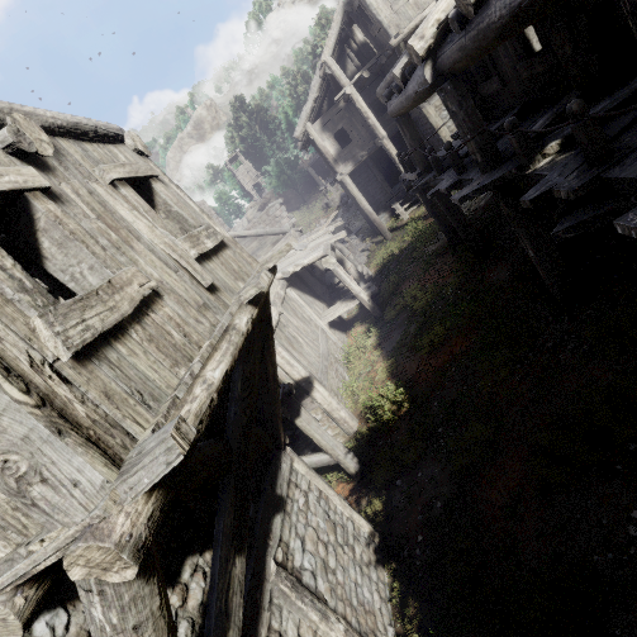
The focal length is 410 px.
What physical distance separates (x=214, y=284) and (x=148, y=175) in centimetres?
180

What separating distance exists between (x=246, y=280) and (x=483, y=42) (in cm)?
444

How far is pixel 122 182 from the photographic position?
4.43 meters

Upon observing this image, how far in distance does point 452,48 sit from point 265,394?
620 centimetres

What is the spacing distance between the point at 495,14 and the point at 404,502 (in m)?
8.44

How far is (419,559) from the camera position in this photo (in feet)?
24.7

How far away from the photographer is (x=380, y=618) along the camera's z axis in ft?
22.9

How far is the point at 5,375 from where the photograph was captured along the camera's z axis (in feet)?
6.38

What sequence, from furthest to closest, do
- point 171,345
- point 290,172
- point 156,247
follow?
point 290,172 → point 156,247 → point 171,345

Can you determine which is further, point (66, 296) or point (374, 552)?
point (374, 552)

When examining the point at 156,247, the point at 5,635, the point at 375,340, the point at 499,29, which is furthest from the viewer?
the point at 375,340

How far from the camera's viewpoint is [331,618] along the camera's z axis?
19.2 ft

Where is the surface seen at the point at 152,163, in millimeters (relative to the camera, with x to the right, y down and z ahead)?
(-2435, -2267, 5685)

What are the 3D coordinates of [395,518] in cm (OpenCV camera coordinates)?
(157, 411, 873)

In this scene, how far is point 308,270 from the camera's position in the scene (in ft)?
69.4

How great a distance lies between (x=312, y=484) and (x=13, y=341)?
6.59 m

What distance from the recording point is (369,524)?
8.50m

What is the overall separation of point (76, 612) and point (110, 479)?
2562mm

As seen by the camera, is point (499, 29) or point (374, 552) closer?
point (499, 29)

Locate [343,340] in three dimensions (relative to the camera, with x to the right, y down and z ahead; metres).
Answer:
(1.08, 0.92, 18.25)

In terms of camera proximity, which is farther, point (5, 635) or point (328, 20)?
point (328, 20)

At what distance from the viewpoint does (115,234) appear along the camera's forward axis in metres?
3.64

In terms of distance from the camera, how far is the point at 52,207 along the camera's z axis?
124 inches
